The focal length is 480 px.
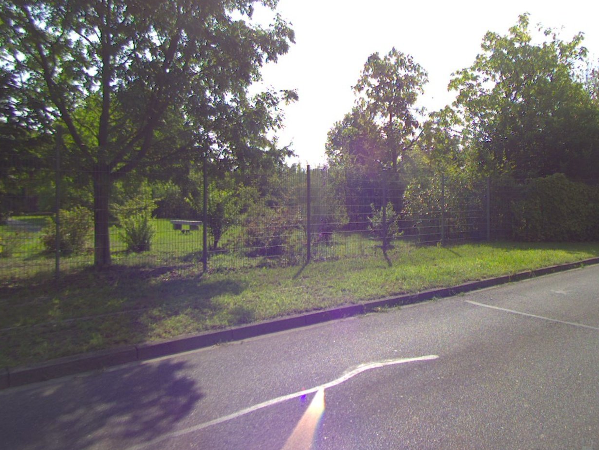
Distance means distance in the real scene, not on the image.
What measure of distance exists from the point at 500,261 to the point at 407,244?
4.61 metres

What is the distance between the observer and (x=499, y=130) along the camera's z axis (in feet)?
59.0

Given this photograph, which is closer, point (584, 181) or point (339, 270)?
point (339, 270)

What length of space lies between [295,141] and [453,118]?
36.9ft

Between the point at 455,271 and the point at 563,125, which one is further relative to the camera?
the point at 563,125

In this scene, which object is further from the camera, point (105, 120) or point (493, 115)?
point (493, 115)

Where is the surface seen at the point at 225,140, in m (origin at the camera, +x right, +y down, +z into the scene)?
(-1.37, -1.52, 8.99)

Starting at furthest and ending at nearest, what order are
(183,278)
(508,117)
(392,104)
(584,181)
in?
(392,104)
(508,117)
(584,181)
(183,278)

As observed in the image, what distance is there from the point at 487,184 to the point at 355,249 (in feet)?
22.7

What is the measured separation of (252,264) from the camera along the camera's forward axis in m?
9.81

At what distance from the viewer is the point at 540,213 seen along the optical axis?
1535 centimetres

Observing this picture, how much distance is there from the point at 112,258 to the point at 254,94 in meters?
4.86

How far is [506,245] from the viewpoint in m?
13.7

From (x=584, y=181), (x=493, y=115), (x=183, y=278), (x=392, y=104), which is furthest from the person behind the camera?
(x=392, y=104)

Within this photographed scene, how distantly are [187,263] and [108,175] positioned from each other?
2313mm

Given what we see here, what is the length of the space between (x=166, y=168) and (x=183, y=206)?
156cm

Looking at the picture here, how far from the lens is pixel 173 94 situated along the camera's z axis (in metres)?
7.81

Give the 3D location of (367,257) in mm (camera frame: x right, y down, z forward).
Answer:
(1573, 712, 11081)

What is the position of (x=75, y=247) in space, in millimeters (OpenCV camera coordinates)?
(-5846, 535, 12901)

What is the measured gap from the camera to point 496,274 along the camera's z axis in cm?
871

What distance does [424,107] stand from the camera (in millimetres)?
29047

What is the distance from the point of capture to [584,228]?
15.7m

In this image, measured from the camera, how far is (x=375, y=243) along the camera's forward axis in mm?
14498
